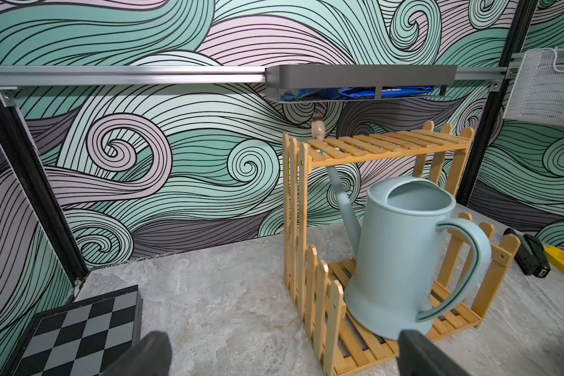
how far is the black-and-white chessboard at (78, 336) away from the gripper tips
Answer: Roughly 0.435 metres.
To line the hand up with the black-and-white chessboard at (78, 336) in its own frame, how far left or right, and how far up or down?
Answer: 0.314 metres to the left, 0.243 metres down.
